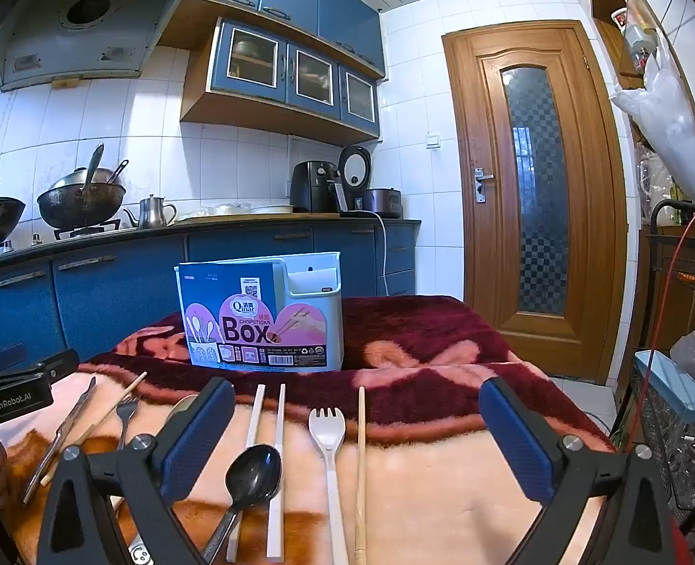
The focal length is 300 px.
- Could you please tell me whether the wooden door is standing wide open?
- No, the wooden door is closed.
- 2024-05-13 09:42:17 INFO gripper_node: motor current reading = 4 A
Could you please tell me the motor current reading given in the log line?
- 4 A
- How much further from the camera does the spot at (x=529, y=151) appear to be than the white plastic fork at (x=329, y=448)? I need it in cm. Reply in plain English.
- 97.4 centimeters, approximately.
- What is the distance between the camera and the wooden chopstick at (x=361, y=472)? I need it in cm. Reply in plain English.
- About 14.9 centimeters from the camera.
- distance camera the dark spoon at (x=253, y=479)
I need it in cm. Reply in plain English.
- That's 12.7 centimeters.
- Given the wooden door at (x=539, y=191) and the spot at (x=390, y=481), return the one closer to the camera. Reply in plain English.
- The spot at (x=390, y=481) is nearer.
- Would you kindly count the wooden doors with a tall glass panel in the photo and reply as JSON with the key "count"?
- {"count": 1}
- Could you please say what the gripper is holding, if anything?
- Nothing; its jaws are open.
